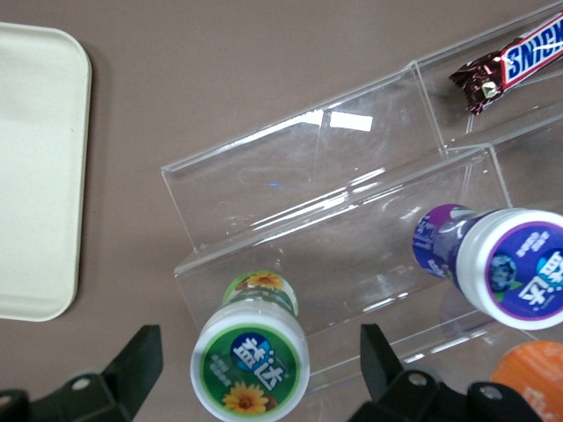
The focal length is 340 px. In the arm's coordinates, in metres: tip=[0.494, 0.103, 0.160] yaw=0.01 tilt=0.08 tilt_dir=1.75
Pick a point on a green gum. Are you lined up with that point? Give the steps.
Green gum: at (252, 360)
Going straight down, the gripper lands at: (264, 327)
Error right in the image ≈ -0.005 m
Error up in the image ≈ -0.014 m
Image right, in the arm's axes = (cos(yaw), sin(yaw)) = (cos(0.01), sin(0.01)) = (1.000, 0.010)
Image up, in the arm's axes = (-sin(yaw), cos(yaw)) = (-0.010, 1.000)
Move = error right * image right + error up * image up = -0.005 * (1.000, 0.010) + (-0.014) * (-0.010, 1.000) = (-0.005, -0.014) m
Target = tip + move = (0.494, 0.103) + (-0.005, -0.014) = (0.489, 0.089) m
Distance to move = sqrt((-0.005)^2 + (-0.014)^2) = 0.015 m
Lined up (within 0.02 m)? 0.015 < 0.02, so yes
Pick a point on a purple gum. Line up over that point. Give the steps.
Purple gum: at (506, 259)
Going straight down, the gripper lands at: (264, 327)
Error right in the image ≈ 0.109 m
Error up in the image ≈ 0.029 m
Image right, in the arm's axes = (cos(yaw), sin(yaw)) = (cos(0.01), sin(0.01)) = (1.000, 0.010)
Image up, in the arm's axes = (-sin(yaw), cos(yaw)) = (-0.010, 1.000)
Move = error right * image right + error up * image up = 0.109 * (1.000, 0.010) + 0.029 * (-0.010, 1.000) = (0.109, 0.030) m
Target = tip + move = (0.494, 0.103) + (0.109, 0.030) = (0.603, 0.133) m
Distance to move = sqrt(0.109^2 + 0.030^2) = 0.113 m
Lined up already (within 0.02 m)? 0.113 >= 0.02, so no
